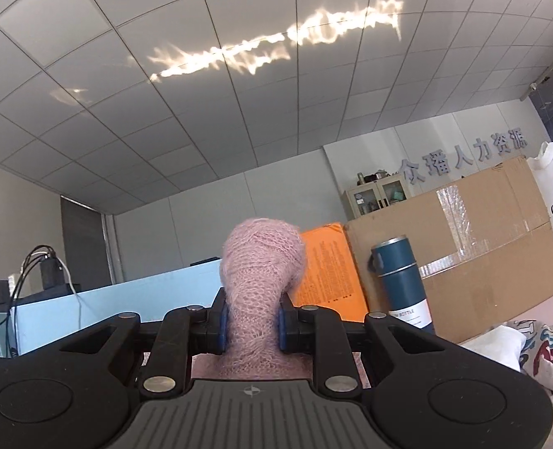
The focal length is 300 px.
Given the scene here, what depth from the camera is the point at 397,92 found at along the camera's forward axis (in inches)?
131.96

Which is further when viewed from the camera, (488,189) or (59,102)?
(59,102)

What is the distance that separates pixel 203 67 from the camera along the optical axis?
85.18 inches

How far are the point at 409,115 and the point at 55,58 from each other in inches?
169.94

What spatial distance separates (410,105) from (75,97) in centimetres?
393.2

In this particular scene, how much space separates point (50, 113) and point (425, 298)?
2728 mm

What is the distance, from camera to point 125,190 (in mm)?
3761

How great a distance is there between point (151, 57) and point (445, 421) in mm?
2390

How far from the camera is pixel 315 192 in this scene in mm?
4262

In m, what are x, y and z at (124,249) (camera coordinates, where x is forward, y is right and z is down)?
(4.264, -2.288, 0.383)

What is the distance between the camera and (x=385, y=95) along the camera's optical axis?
3372 mm

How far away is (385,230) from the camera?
521mm

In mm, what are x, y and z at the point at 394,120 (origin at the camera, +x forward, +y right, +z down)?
(4064, 1718, -1484)

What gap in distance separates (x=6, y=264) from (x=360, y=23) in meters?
3.781

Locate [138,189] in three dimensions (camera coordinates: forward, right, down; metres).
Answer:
(3.848, -1.848, -0.474)

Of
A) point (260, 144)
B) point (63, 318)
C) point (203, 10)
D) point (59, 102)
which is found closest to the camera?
point (63, 318)

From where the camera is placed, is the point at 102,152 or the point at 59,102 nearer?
the point at 59,102

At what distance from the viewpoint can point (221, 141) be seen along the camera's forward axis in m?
3.406

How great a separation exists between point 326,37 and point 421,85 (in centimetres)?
175.9

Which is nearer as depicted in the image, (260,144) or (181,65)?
(181,65)

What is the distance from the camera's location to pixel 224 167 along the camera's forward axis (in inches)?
161.76

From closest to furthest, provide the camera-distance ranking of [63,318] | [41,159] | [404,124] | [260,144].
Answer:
[63,318] → [41,159] → [260,144] → [404,124]

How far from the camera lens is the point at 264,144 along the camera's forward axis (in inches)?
148.75
